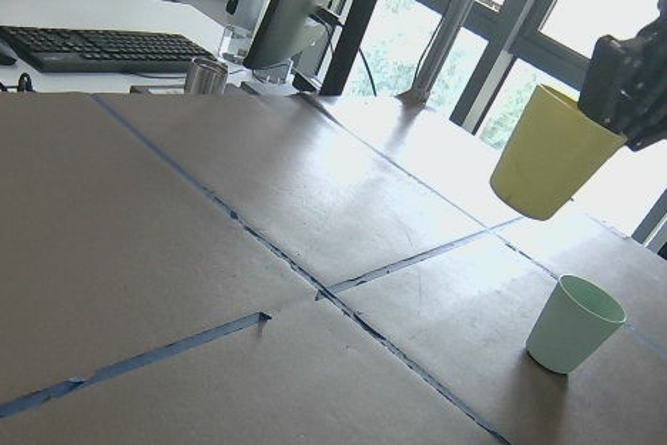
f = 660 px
Prompt: What's the camera depth reading for the yellow cup? No need to be exact. Spell it out.
Response: Forty-nine centimetres

Prompt: how wide would u say the yellow cup is
No need to be exact. Spell it out.
Response: Six centimetres

